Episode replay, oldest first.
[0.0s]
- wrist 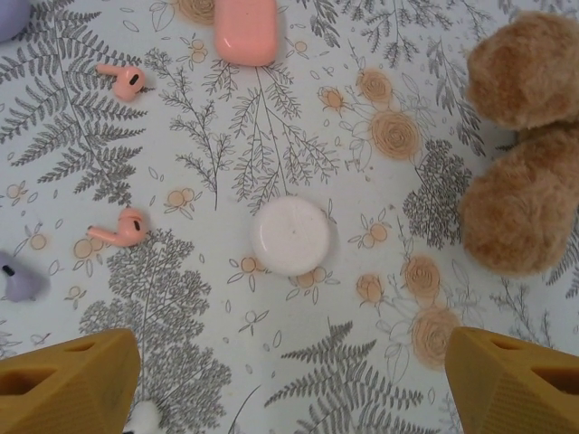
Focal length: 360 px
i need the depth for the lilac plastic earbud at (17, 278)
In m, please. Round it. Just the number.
0.19
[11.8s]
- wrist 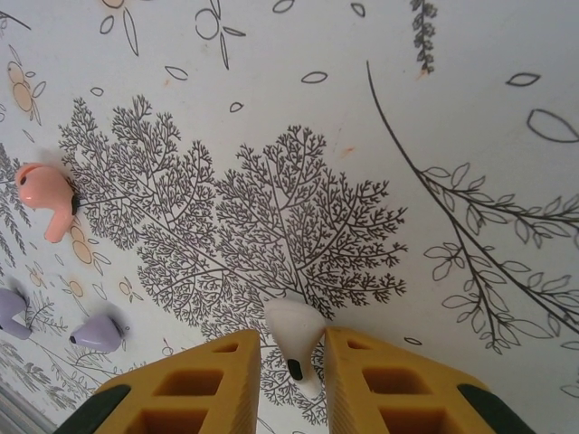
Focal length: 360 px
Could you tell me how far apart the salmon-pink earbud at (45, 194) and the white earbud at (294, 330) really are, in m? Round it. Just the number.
0.10
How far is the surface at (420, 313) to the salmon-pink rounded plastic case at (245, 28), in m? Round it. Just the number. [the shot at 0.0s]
0.23
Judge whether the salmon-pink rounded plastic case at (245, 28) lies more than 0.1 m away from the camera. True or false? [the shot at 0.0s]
True.
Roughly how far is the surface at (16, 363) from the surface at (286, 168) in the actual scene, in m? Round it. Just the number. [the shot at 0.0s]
0.19
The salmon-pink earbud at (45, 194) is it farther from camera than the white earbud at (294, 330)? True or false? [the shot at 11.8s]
True.
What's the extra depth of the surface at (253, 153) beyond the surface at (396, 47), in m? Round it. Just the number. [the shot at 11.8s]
0.02
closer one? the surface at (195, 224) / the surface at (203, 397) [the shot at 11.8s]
surface at (203, 397)
